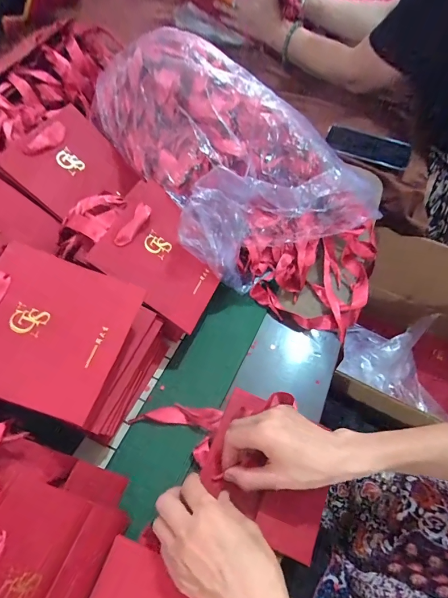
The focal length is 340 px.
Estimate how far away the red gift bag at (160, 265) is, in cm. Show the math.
Edge pixels: (115, 219), (215, 291)
Physical size ≈ 14.9 cm
Size in the image = √((215 - 115)² + (291 - 219)²) = 123 px
Distance from the camera = focal length × physical size / size in the image = 340 × 14.9 / 123 = 41.2 cm
